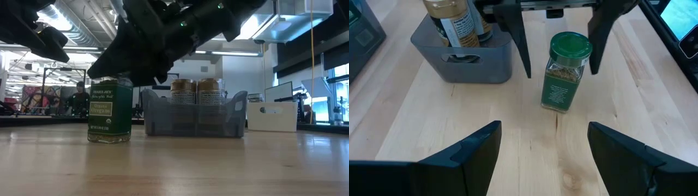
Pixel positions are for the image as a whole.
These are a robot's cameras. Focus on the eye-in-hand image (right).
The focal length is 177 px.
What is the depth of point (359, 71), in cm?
30.7
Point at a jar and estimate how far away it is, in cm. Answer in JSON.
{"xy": [563, 71], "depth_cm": 18.7}
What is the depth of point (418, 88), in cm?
28.5
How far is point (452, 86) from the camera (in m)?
0.287
